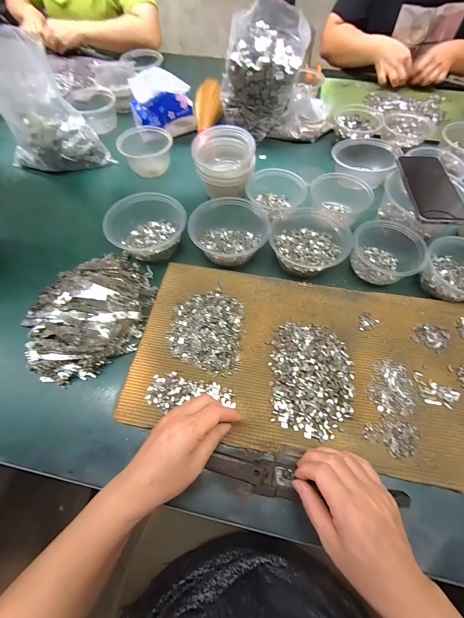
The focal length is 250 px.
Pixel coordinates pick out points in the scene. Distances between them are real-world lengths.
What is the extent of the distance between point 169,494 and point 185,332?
0.197m

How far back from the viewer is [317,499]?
0.261m

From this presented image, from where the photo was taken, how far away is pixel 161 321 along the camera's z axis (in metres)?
0.403

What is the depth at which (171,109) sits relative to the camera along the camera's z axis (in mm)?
611

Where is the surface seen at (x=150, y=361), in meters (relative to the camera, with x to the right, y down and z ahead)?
(-0.119, 0.077, 0.372)

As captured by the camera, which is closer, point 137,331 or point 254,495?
point 254,495

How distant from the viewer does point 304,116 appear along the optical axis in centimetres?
62.8

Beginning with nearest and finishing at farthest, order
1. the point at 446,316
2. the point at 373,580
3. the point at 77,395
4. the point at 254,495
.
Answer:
the point at 373,580, the point at 254,495, the point at 77,395, the point at 446,316

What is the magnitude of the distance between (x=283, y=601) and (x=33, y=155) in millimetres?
825

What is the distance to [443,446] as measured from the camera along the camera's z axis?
0.320m

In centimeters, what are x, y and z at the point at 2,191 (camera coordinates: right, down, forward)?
(-51.2, -26.1, 56.6)

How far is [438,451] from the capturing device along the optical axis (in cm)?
31.6

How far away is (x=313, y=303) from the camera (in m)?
0.423

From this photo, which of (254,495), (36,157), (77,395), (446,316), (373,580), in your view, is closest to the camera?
(373,580)

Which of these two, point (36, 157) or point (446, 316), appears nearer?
point (446, 316)

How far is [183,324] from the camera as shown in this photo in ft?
1.285

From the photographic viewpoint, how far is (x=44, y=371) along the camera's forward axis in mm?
359

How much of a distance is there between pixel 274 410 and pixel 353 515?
0.131 meters

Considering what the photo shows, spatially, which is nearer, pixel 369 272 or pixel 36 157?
pixel 369 272

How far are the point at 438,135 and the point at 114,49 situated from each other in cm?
94.7

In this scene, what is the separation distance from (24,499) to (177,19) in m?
2.274

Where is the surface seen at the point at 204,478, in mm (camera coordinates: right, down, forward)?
(-33, 204, 309)

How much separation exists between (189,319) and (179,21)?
180.0 cm
